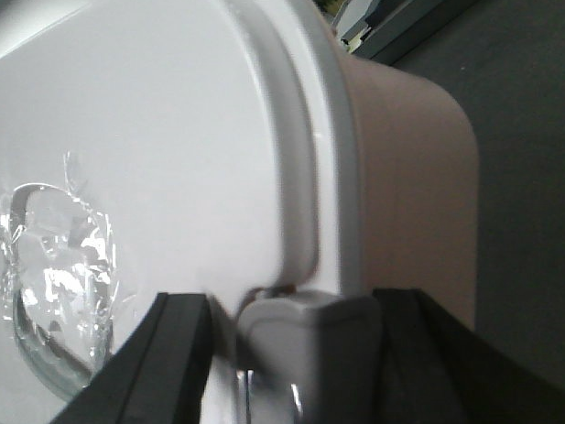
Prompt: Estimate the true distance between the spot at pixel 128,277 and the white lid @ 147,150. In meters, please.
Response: About 0.038 m

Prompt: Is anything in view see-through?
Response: Yes, there is a clear, shiny piece at the left.

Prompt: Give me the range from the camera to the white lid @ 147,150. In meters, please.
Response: About 0.115 m

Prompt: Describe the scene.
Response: A close-up shows a rounded container-like object with a white top, a pale rim and a brownish side, resting by a dark grey surface. A clear, shiny piece is on the white top at the left. Dark, blurry gripper parts are at the bottom, close to the object's edge.

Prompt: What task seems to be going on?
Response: Possibly opening or closing a container.

